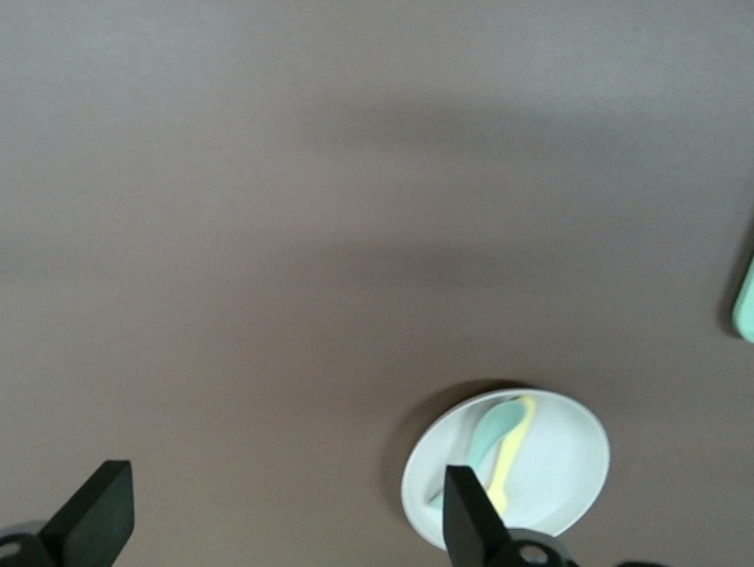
how much left or right till im lined up with the fork -> Right 19 cm.
Give the along-axis distance from the fingertip plane to the fork. -> About 32 cm.
Does the end effector need a leftward or rightward shift to align with the plate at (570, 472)? -> Right.
What is the forward (approach-axis) distance from the jaw tips to the plate? -> About 34 cm.
